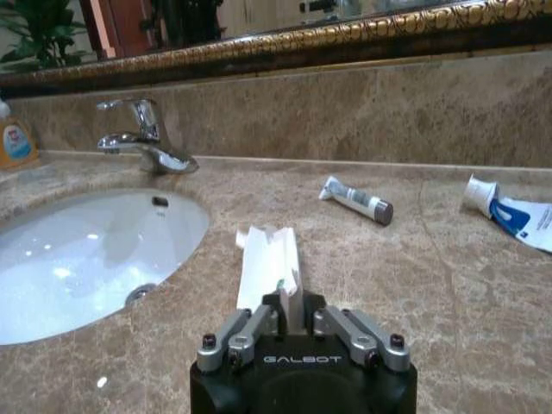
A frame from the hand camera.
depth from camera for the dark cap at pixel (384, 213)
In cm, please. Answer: Roughly 34.6 centimetres from the viewpoint.
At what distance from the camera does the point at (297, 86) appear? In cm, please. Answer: About 51.8 centimetres.
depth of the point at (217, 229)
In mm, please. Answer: Maybe 397 millimetres.
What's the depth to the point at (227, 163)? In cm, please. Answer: It's 60.6 centimetres away.
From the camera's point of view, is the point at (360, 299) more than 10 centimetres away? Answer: yes
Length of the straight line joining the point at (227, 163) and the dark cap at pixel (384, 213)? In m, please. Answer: Roughly 0.364 metres.
